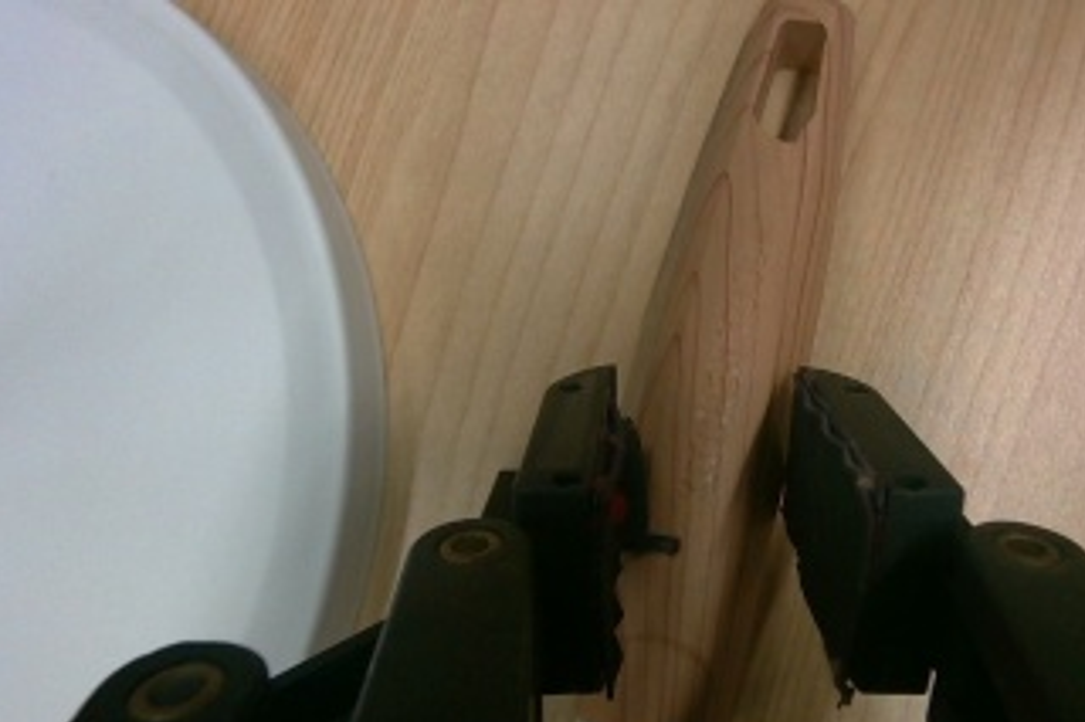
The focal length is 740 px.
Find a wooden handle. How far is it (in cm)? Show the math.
Pixel: (734, 303)
Endpoints: (633, 374), (784, 395)
Span in the image = sqrt((784 - 633)^2 + (395 - 374)^2) = 152 px
Real span: about 1.9 cm
Distance = focal length * real span / span in the image = 740 * 1.9 / 152 = 9.2 cm
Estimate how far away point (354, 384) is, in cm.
12.7
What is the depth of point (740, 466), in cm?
9.0
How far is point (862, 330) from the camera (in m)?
0.124
